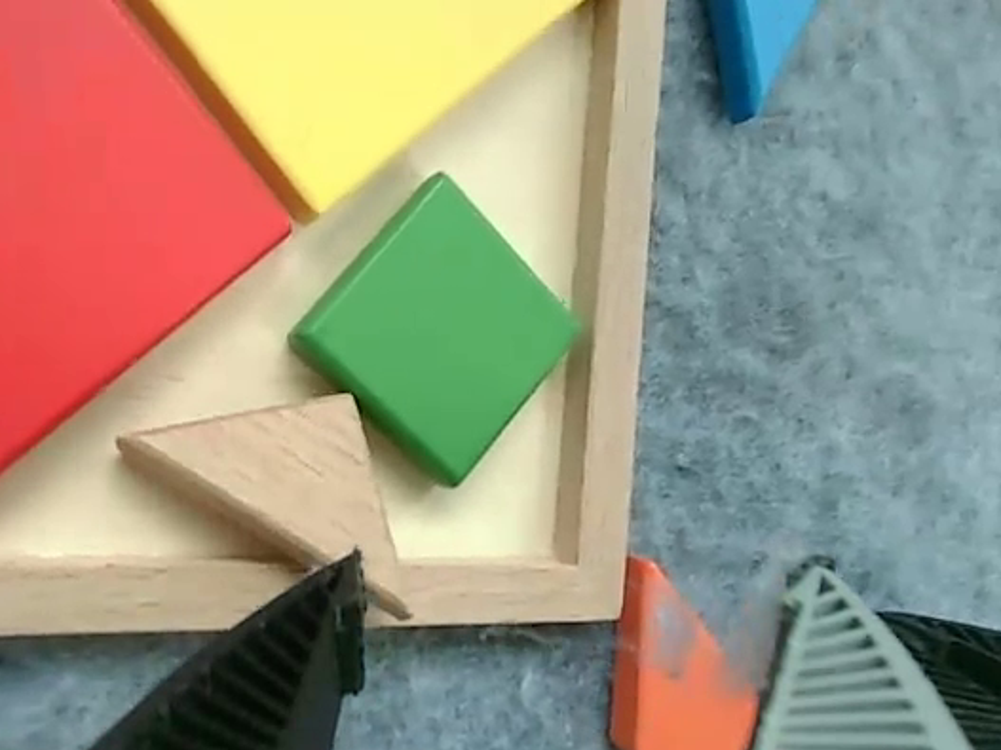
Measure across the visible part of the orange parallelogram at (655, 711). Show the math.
Real size ≈ 2.7 cm
Edge pixels: (613, 745), (724, 656)
Size in pixels = √((724 − 613)² + (745 − 656)²) = 142 px
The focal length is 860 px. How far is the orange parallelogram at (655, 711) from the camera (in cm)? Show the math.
Depth = focal length × real size / size in pixels = 860 × 2.7 / 142 = 16.4 cm
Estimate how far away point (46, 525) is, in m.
0.12
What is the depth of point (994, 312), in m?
0.20
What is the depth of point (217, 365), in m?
0.13
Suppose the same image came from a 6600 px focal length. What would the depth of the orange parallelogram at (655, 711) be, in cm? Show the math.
Depth = focal length × real size / size in pixels = 6600 × 2.7 / 142 = 125.5 cm
